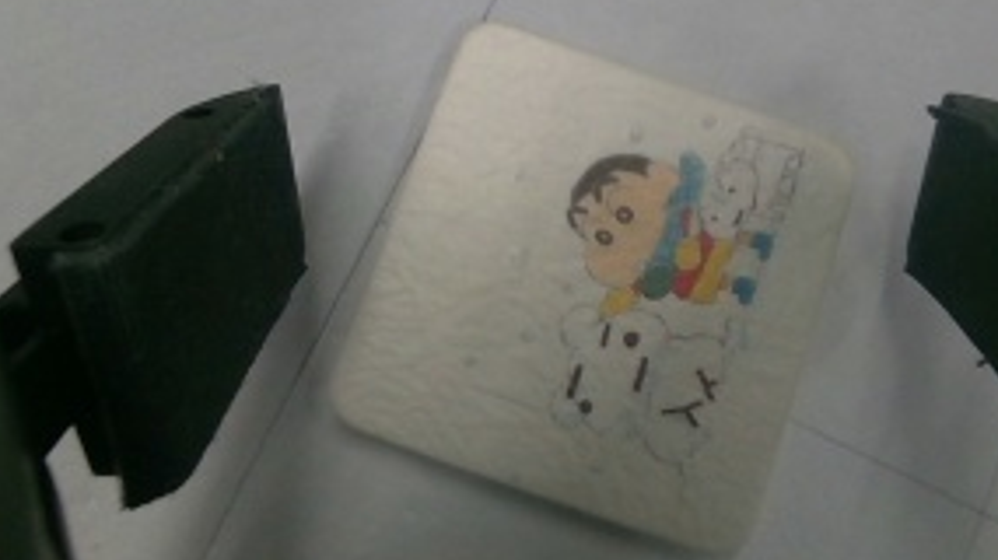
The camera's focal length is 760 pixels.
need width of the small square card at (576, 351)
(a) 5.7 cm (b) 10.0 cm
(a)
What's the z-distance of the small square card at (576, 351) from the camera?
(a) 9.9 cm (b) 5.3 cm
(a)
